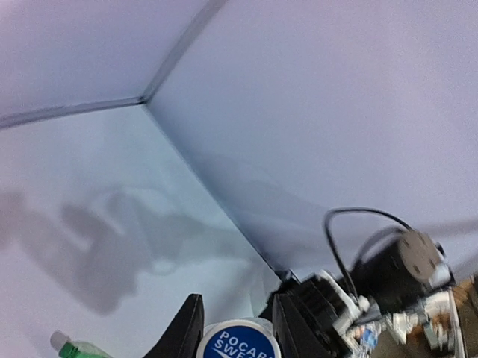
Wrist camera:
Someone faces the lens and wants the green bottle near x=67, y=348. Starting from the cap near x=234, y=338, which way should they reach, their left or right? right
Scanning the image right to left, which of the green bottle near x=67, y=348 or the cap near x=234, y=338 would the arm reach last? the green bottle
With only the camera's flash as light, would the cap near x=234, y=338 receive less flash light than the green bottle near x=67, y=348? no
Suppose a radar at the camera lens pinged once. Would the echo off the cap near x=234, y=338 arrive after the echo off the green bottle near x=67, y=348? no
